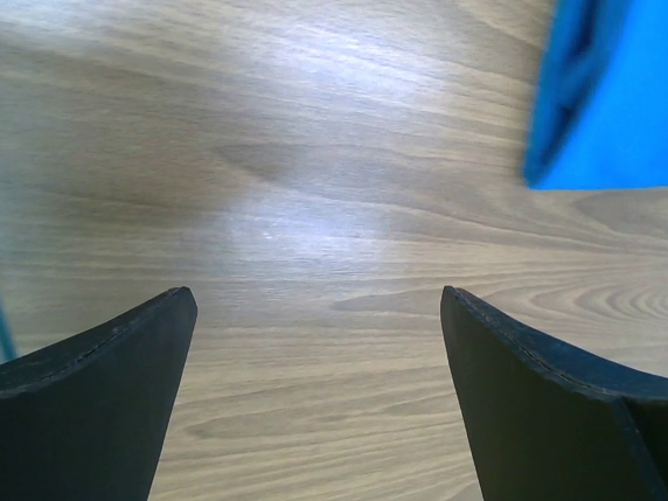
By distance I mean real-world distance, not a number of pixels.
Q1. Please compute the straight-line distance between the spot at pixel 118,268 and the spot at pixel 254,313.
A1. 62 millimetres or so.

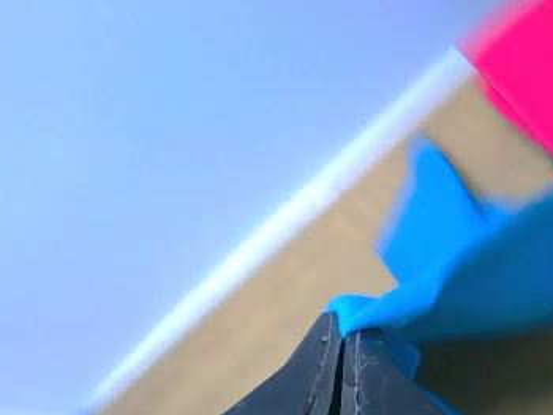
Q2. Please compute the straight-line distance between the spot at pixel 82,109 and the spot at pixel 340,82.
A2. 278 millimetres or so.

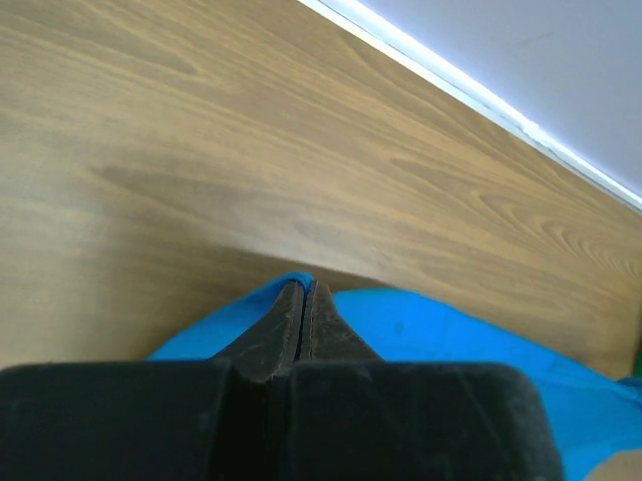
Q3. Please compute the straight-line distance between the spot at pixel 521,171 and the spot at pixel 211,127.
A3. 281 millimetres or so.

